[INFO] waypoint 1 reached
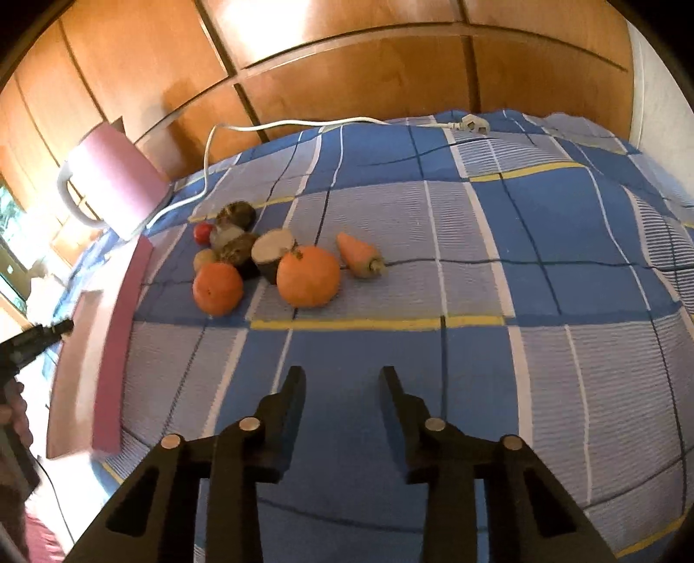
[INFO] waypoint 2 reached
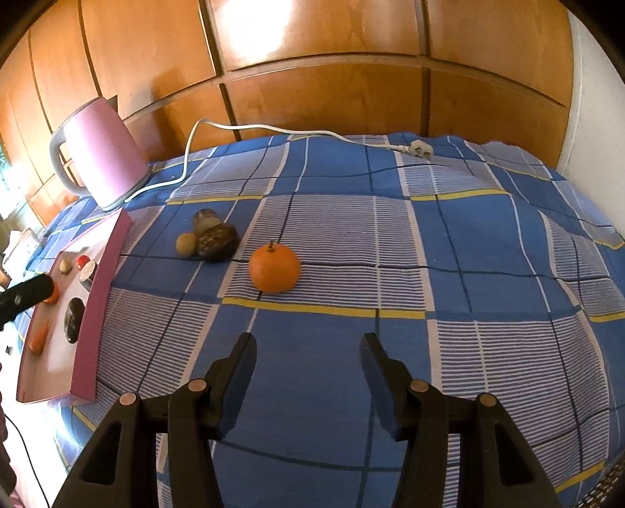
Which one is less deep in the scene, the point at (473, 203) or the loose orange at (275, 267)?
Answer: the loose orange at (275, 267)
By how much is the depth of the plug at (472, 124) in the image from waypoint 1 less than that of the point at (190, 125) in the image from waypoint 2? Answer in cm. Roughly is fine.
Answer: 21 cm
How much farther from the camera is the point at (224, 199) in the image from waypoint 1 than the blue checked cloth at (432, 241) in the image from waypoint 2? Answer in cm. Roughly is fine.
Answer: 10 cm
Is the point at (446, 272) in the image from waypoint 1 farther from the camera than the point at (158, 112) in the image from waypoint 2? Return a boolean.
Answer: false
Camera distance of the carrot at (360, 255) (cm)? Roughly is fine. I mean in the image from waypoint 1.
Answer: 17 cm
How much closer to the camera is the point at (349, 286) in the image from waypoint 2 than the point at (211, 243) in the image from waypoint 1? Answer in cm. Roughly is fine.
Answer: 3 cm
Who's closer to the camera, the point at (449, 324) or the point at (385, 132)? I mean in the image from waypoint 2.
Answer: the point at (449, 324)
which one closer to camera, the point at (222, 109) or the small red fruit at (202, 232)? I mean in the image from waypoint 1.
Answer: the small red fruit at (202, 232)
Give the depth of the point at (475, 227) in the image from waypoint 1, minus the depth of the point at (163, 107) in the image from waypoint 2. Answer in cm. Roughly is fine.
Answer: -24 cm
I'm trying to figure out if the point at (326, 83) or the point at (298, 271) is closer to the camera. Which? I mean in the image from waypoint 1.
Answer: the point at (298, 271)
